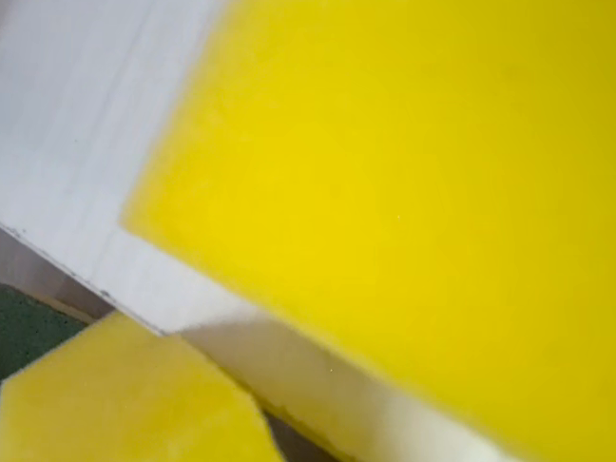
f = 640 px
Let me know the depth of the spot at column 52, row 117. 5.1 in.
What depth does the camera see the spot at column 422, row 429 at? 2.8 in.
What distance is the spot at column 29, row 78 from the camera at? 5.4 in.
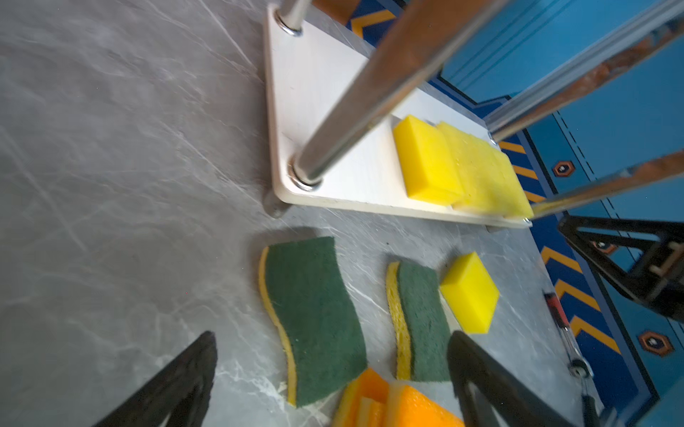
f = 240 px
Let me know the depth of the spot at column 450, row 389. 10.9 in.
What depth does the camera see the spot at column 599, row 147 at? 23.4 in.
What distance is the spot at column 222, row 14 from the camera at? 11.2 in.
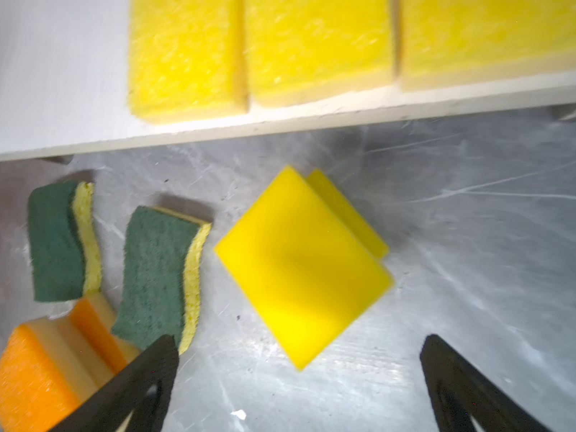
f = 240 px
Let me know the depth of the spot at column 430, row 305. 6.4 in.
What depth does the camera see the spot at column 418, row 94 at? 4.3 in.
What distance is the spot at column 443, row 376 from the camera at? 3.1 in.
